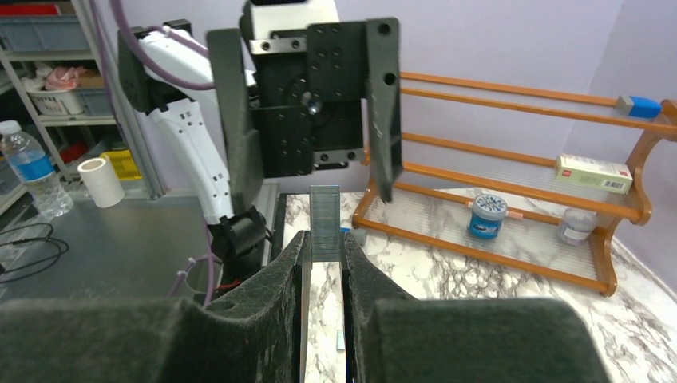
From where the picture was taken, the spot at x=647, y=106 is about 0.538 m away.
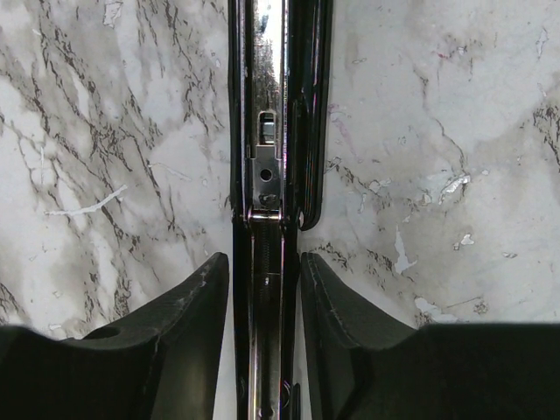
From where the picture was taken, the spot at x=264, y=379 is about 0.156 m away.
